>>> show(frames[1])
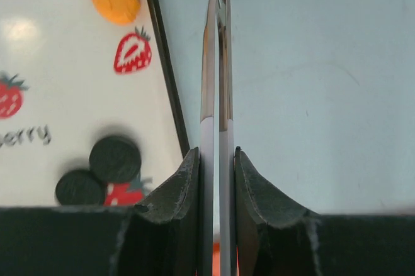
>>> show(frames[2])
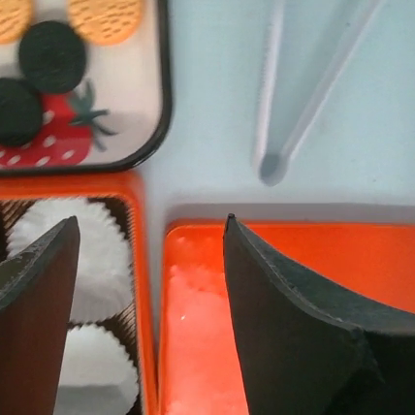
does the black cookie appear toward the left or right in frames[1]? left
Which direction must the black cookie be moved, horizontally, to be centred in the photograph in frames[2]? right
